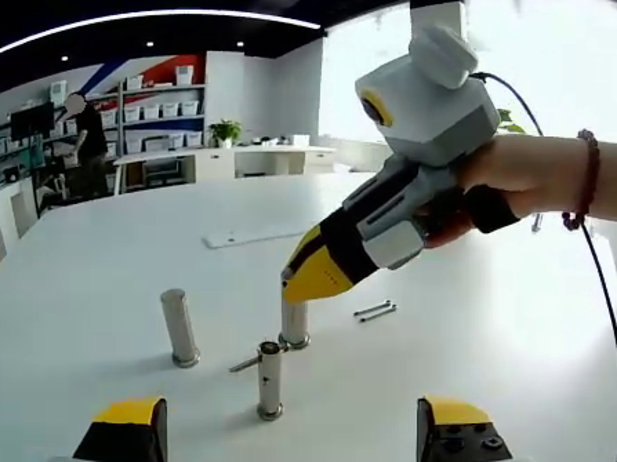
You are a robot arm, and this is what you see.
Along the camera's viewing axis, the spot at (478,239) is six hundred six millimetres out.
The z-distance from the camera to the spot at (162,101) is four thousand three hundred twenty millimetres.
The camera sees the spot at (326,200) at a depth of seven hundred eighty-seven millimetres.
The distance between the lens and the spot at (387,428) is one hundred sixty-five millimetres.
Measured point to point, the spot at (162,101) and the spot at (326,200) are four thousand nine hundred seventeen millimetres apart.
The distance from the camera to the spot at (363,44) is three thousand four hundred four millimetres.
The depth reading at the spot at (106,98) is three thousand eight hundred seven millimetres.
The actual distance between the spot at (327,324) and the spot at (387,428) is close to one hundred twenty-nine millimetres.
